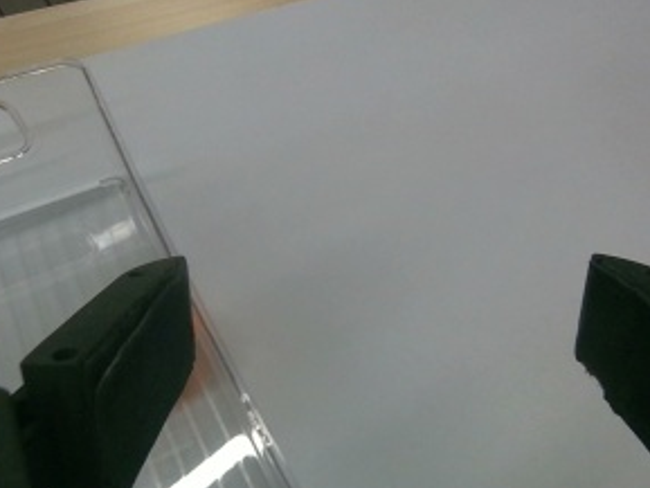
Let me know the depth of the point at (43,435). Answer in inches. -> 2.5 in
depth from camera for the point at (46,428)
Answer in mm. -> 64 mm
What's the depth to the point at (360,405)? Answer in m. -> 0.218 m
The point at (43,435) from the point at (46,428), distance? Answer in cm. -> 0.1 cm
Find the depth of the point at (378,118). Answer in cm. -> 31.9 cm
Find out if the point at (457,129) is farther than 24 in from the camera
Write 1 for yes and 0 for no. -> 0
